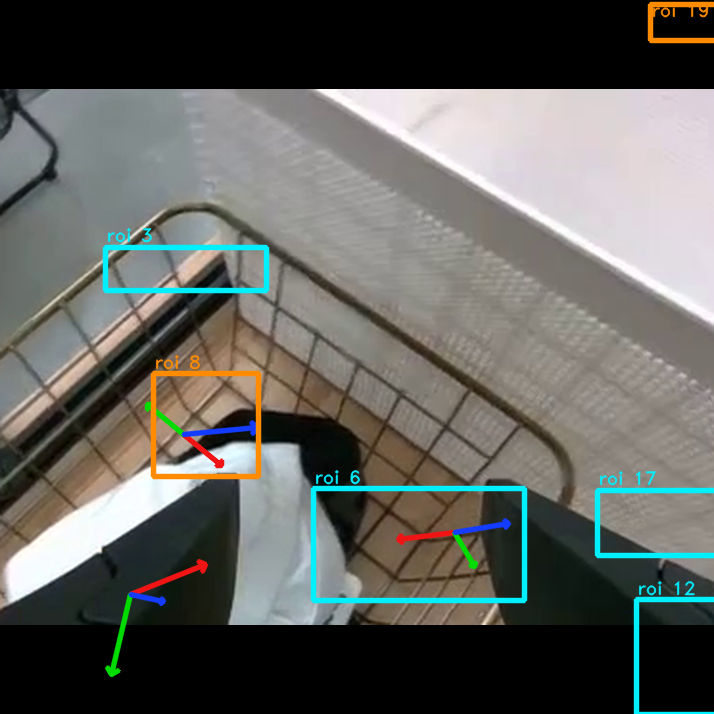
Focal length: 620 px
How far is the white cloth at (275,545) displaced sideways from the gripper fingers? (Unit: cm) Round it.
3 centimeters left

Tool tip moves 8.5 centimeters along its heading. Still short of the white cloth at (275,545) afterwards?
yep

